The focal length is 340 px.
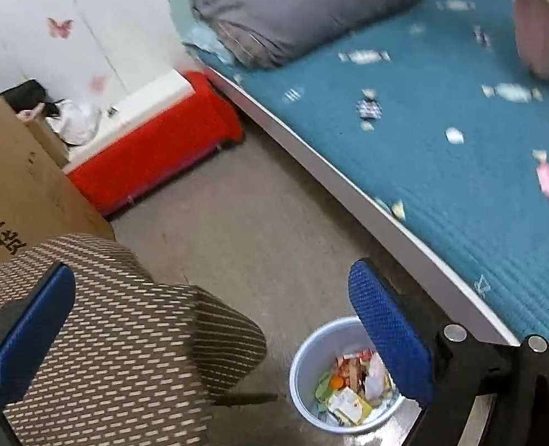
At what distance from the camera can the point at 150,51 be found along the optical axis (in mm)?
1434

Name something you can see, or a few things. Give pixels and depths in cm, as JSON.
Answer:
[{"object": "red storage box", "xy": [155, 147], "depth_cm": 139.1}, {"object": "cardboard box", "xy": [0, 186], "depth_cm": 83.1}, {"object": "bed", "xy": [460, 136], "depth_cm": 67.4}, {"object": "brown dotted seat", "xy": [111, 357], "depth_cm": 28.5}, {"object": "pale blue trash bin", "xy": [307, 371], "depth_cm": 73.0}]

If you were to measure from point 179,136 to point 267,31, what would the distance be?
633 mm

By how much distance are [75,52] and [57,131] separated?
408 millimetres

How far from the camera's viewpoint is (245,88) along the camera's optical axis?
3.695ft

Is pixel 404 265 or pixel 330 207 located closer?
pixel 404 265

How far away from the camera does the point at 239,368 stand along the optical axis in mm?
503

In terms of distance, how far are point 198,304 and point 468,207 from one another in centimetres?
50.5

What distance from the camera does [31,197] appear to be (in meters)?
0.928

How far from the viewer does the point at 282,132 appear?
0.995 meters

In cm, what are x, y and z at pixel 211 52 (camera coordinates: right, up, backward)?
(-26.2, 75.2, -135.7)

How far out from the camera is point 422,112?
76.1 centimetres

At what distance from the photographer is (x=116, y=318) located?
12.35 inches

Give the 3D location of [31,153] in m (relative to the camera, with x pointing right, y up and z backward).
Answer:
(-0.877, 0.231, -0.995)

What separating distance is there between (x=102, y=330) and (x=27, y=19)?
1544mm

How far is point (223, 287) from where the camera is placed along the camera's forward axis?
1.160 m

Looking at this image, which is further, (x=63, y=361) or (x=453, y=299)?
(x=453, y=299)

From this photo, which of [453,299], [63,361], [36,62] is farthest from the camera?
[36,62]
